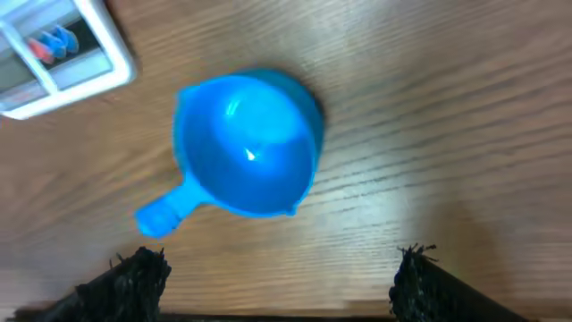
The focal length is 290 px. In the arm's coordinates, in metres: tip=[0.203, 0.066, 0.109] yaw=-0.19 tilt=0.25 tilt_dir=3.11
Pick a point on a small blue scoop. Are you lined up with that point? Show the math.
Small blue scoop: at (247, 143)
Where the gripper would land: (328, 134)
Offset right in the image ≈ -0.055 m
Offset up in the image ≈ -0.010 m
Image right, in the arm's axes = (cos(yaw), sin(yaw)) = (cos(-0.19), sin(-0.19)) = (0.982, -0.189)
Image up, in the arm's axes = (-sin(yaw), cos(yaw)) = (0.189, 0.982)
Move = offset right × image right + offset up × image up = -0.055 × (0.982, -0.189) + (-0.010) × (0.189, 0.982) = (-0.056, 0.001) m
Target = tip + move = (0.203, 0.066) + (-0.056, 0.001) = (0.147, 0.067) m
Distance to move = √((-0.056)² + 0.001²) = 0.056 m
Lined up (within 0.02 m)? 0.056 ≥ 0.02, so no
